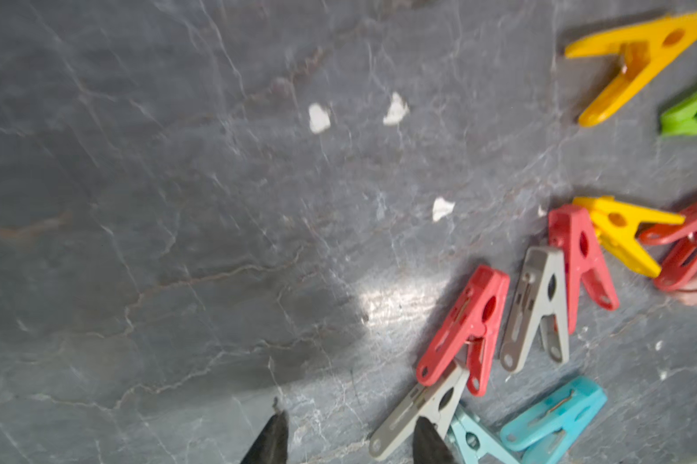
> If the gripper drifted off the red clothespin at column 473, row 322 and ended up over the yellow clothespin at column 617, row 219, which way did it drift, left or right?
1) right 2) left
1
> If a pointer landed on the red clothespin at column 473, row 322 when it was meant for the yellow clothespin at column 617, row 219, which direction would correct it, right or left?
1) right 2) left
1
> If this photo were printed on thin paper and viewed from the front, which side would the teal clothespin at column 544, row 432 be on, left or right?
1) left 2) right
2
